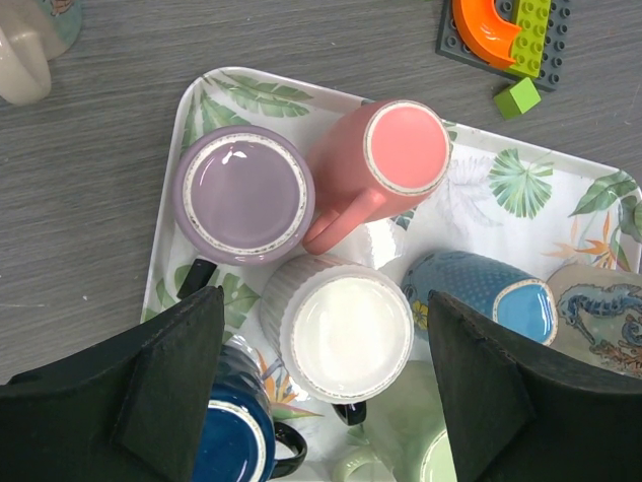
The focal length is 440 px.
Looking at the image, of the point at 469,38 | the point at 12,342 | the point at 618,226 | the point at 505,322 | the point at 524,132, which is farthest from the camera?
the point at 618,226

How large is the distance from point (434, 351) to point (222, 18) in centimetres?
30.4

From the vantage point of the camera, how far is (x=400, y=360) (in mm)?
268

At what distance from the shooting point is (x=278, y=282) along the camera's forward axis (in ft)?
0.981

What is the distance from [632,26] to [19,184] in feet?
1.881

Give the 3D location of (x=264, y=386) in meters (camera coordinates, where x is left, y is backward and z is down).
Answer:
(0.040, -0.313, 0.103)

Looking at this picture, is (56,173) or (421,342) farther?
(421,342)

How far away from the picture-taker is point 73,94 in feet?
1.015

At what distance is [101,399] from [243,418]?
20.0 centimetres

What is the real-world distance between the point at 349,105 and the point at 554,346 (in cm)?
28.4

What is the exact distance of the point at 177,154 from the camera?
1.032 ft

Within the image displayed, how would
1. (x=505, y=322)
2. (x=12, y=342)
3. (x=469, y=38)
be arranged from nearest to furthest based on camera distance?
1. (x=505, y=322)
2. (x=12, y=342)
3. (x=469, y=38)

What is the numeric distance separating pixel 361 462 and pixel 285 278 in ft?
0.588

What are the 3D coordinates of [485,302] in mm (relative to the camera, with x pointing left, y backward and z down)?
(-107, -281, 40)

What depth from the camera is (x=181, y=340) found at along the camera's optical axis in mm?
107

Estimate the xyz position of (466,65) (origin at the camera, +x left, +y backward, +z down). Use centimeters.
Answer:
(-13.1, -39.0, -15.8)

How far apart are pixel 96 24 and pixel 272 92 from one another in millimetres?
130

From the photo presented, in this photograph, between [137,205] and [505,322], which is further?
[137,205]

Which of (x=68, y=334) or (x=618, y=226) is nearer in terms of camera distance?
(x=68, y=334)

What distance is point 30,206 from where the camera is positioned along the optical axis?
30.4cm

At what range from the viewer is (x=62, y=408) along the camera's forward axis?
0.061 meters

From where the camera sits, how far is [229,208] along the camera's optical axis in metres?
0.252

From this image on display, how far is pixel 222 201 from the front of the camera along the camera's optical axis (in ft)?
0.822
